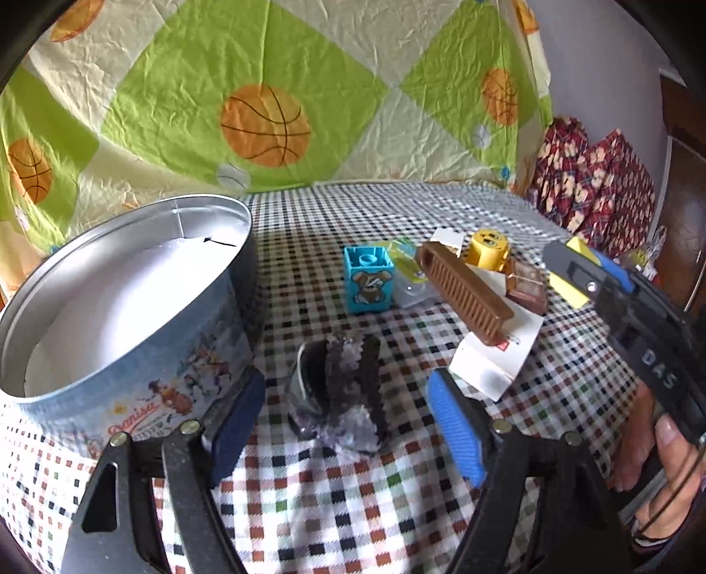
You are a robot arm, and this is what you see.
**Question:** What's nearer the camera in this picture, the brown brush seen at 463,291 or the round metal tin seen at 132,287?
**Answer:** The brown brush.

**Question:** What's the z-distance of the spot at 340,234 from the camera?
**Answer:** 319 millimeters.

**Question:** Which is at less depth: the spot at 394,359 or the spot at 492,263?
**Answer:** The spot at 394,359.

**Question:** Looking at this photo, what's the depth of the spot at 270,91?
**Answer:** 332 millimeters.

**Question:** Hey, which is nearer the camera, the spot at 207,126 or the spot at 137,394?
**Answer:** The spot at 137,394.

